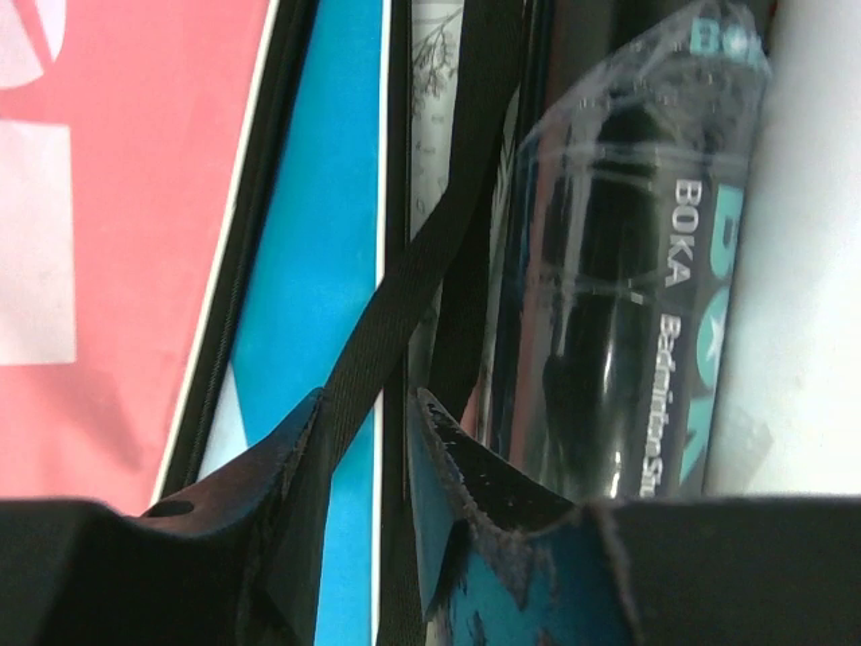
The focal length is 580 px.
Someone sees this photo directly on a screen. Which half, right or left, should they look at to find the white tube at (845, 269)?
Right.
If I want to set a napkin beside the black strap at (428, 256) on the side facing the dark tube at (603, 269), which side of the black strap at (428, 256) is that in the image, right or left?
Right.
